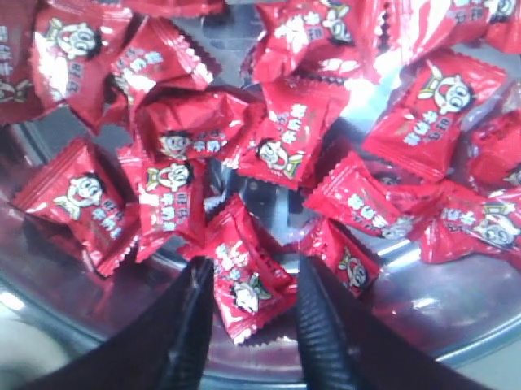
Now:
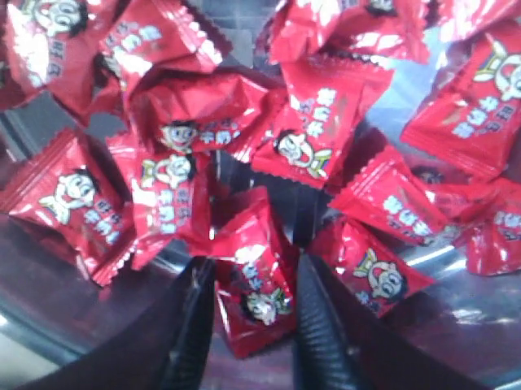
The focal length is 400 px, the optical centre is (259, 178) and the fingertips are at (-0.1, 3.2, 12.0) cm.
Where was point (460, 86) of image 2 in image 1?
[408, 103]
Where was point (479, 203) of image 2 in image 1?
[425, 200]
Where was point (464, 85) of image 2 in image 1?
[411, 102]
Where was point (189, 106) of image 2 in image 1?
[182, 118]
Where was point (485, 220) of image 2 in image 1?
[434, 216]
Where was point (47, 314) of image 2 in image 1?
[57, 301]
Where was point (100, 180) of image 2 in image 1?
[106, 183]
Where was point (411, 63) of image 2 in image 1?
[367, 84]
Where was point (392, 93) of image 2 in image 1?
[354, 108]
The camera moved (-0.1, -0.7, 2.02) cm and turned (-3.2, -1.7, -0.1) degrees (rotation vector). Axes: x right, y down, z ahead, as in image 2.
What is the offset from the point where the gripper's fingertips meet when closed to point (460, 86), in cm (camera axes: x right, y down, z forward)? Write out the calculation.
Match in image 1: (408, 103)
Lens distortion: small
Without the rotation = (408, 103) rotated by (3.2, 1.7, 0.1) degrees = (424, 79)
Parallax in x = 424 − 460 = -36 px
Pixels from centre = 424 − 259 = 165 px
Depth = (focal length × move right − pixels from centre × move ahead) ÷ parallax = (400 × (-0.1) − 165 × 2.02) ÷ (-36) = (-40 − 333.3) ÷ (-36) = -373.3 ÷ (-36) = 10.4 cm
Right of the camera = (x − centre x) × depth ÷ focal length = (460 − 259) × 10.4 ÷ 400 = 5.2 cm
Down from the camera = (y − centre y) × depth ÷ focal length = (86 − 178) × 10.4 ÷ 400 = -2.4 cm
Offset = (right, down, depth) − fingertips = (5.2, -2.4, 10.4) − (-0.1, 3.2, 12.0) = (5.3, -5.6, -1.6) cm
Would closing now pinch that exact spot? no
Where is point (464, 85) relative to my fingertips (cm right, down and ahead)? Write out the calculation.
Match in image 1: (411, 102)
Lens distortion: small
Without the rotation = (411, 102) rotated by (3.2, 1.7, 0.1) degrees = (427, 78)
Parallax in x = 427 − 464 = -37 px
Pixels from centre = 427 − 259 = 168 px
Depth = (focal length × move right − pixels from centre × move ahead) ÷ parallax = (400 × (-0.1) − 168 × 2.02) ÷ (-37) = (-40 − 339.36) ÷ (-37) = -379.36 ÷ (-37) = 10.3 cm
Right of the camera = (x − centre x) × depth ÷ focal length = (464 − 259) × 10.3 ÷ 400 = 5.3 cm
Down from the camera = (y − centre y) × depth ÷ focal length = (85 − 178) × 10.3 ÷ 400 = -2.4 cm
Offset = (right, down, depth) − fingertips = (5.3, -2.4, 10.3) − (-0.1, 3.2, 12.0) = (5.4, -5.6, -1.7) cm
Would closing now pinch that exact spot? no
